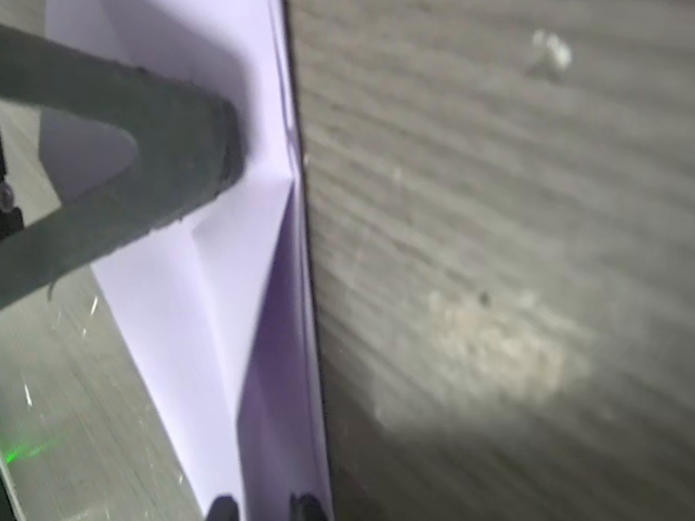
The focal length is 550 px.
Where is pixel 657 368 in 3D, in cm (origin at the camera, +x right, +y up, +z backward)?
(2.9, -0.9, -6.0)

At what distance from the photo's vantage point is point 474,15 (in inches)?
2.46

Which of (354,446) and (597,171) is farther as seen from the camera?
(354,446)

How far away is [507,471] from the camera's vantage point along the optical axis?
0.244ft

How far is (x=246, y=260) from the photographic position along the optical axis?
9.9cm

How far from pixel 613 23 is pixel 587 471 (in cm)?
4.4

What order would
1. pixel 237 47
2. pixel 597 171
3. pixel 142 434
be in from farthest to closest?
pixel 142 434 > pixel 237 47 > pixel 597 171

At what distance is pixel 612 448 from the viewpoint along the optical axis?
0.065 metres

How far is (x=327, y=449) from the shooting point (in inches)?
3.88

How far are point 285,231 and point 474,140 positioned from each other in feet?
0.117

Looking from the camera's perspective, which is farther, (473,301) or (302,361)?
(302,361)

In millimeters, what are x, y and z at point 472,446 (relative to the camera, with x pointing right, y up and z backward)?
(15, -22, -77)

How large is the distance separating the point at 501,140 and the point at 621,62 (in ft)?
0.045

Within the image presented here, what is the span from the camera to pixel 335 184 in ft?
0.274

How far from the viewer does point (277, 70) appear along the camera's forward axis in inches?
3.28

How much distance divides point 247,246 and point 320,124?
27 mm

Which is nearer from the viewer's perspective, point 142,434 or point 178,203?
point 178,203

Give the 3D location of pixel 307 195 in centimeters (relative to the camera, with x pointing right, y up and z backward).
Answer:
(-0.7, 1.0, -8.8)

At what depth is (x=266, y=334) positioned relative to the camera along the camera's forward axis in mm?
101

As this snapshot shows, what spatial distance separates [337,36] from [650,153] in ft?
0.135

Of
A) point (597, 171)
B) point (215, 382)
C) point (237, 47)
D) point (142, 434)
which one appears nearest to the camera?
point (597, 171)

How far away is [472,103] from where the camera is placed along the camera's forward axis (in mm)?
65
